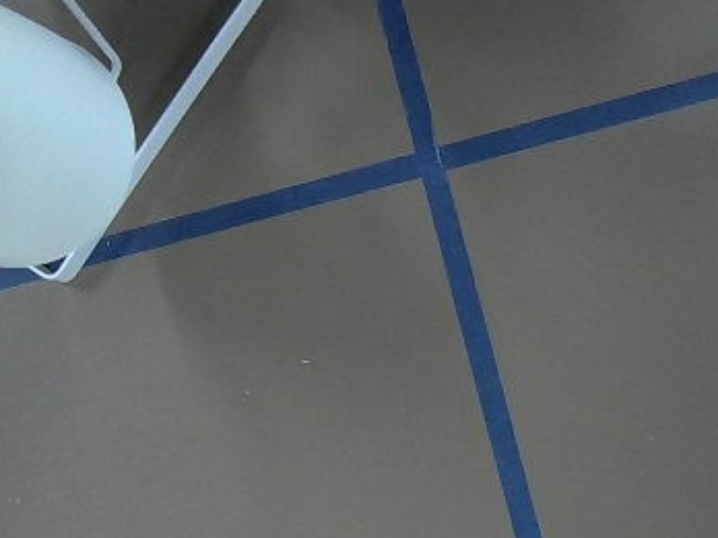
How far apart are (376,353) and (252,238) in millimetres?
67

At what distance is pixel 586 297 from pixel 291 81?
5.64 inches

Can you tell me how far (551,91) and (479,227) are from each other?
2.35 inches

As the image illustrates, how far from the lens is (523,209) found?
0.372m

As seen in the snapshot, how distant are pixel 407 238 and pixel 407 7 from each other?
0.091m

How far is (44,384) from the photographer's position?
0.385m

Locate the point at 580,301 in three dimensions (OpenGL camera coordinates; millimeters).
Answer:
(85, -13, -366)

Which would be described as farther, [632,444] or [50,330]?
[50,330]

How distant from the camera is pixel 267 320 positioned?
37.8 centimetres

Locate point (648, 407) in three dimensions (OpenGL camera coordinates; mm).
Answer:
(111, -53, -360)

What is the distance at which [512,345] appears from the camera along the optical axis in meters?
0.367

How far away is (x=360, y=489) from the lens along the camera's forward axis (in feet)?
1.207

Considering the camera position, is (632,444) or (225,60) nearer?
(632,444)

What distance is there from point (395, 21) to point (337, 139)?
5.1cm

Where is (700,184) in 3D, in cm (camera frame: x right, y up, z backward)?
(13.1, 3.2, -36.6)

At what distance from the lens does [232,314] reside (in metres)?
0.380

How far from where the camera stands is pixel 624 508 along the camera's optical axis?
0.357 m

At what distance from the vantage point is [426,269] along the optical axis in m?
0.374

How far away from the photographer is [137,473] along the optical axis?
0.377 m

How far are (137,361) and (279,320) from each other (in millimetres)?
59
